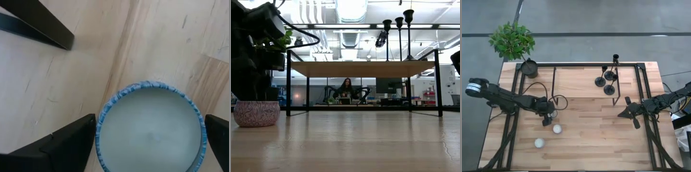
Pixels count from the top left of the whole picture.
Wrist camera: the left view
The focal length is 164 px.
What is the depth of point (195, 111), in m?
0.09
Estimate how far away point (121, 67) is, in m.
0.12
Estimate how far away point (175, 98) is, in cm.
9.1
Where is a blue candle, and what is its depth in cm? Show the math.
Position in the image: (150, 132)
Endpoints: (95, 131), (205, 131)
Apparent size = 205 - 95 = 110 px
Real size ≈ 6.1 cm
Depth = focal length × real size / apparent size = 164 × 6.1 / 110 = 9.1 cm
